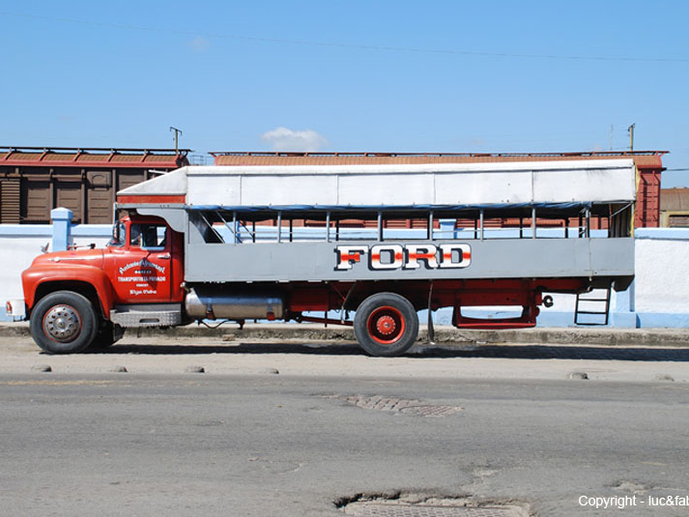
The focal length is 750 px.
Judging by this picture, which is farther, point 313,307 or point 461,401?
point 313,307

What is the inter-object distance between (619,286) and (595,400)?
4593mm

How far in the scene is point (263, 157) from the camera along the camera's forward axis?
2567 centimetres

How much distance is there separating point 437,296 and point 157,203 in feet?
16.2

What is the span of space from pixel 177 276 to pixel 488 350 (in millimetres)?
5767

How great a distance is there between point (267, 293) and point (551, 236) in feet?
17.1

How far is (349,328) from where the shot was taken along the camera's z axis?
1702cm

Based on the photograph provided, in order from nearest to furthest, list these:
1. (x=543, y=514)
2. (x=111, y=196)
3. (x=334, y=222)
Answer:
1. (x=543, y=514)
2. (x=334, y=222)
3. (x=111, y=196)

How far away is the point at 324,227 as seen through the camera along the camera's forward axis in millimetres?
16644

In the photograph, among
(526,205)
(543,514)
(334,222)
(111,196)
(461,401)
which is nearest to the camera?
(543,514)

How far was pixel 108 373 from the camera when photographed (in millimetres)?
9979

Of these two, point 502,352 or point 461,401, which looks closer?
point 461,401

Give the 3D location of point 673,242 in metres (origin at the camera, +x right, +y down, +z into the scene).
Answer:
(7.34, -0.37, 16.72)

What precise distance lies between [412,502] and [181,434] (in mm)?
2333

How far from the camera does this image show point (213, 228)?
12.6 m

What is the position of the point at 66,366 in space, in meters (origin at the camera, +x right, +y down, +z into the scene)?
(-3.97, 1.54, 10.73)

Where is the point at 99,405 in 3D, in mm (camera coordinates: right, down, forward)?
(-2450, 1466, 7503)

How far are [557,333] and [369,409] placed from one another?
8883mm

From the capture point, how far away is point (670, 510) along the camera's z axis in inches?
184

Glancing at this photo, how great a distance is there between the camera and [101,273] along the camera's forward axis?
12344mm

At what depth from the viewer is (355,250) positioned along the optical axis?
12218 mm

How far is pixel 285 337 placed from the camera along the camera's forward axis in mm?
15640

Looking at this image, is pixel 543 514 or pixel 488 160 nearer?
pixel 543 514
